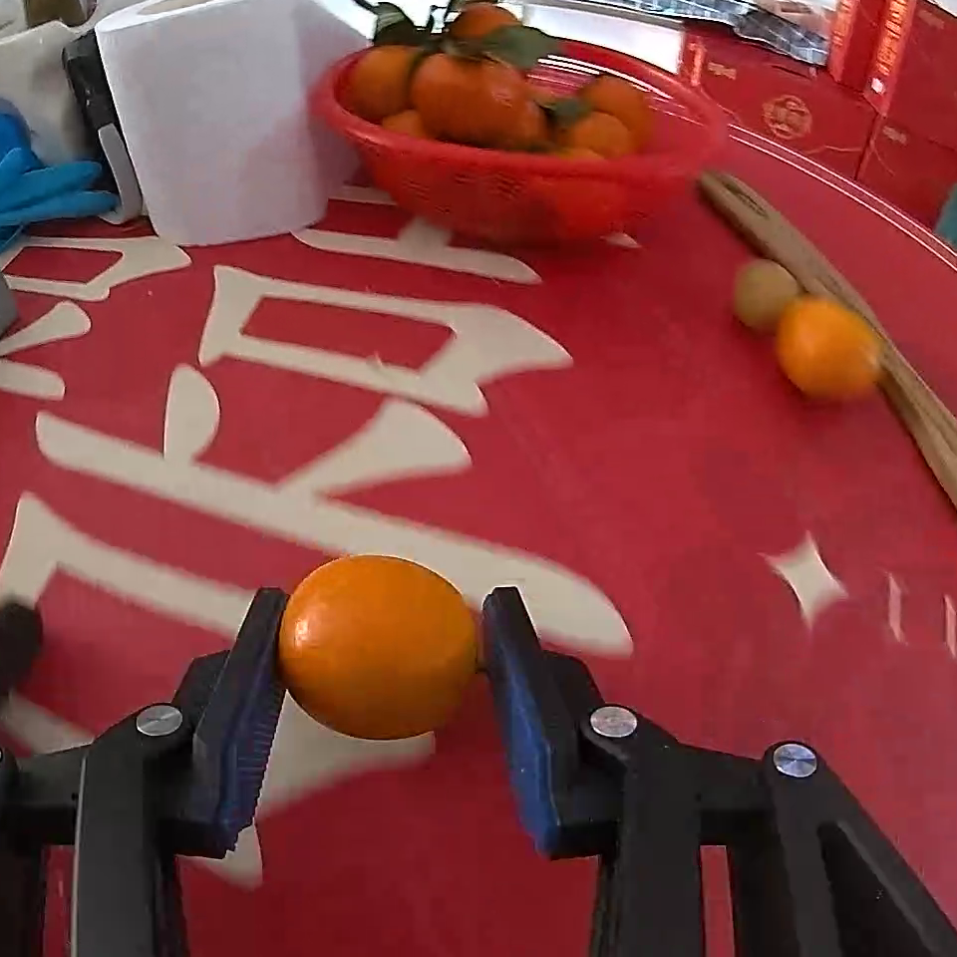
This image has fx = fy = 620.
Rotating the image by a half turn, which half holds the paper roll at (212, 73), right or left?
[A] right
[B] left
A
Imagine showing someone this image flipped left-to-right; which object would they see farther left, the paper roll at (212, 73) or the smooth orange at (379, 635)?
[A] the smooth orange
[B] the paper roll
A
